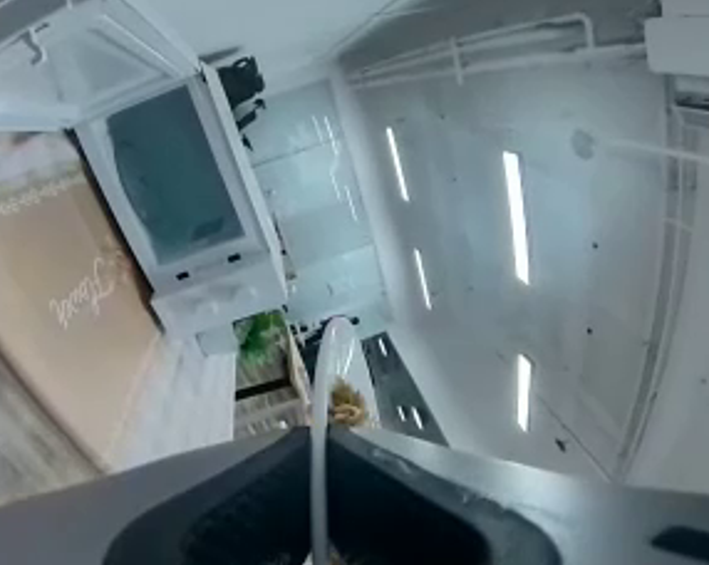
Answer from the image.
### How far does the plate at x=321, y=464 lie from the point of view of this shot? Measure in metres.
0.10 metres

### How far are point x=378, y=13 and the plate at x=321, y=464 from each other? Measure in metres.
2.96 metres

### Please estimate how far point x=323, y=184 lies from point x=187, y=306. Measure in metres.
5.11 metres

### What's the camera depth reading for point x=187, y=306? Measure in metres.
0.63 metres

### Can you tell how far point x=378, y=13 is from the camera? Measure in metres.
2.30 metres

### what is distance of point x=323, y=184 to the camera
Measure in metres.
5.51 metres

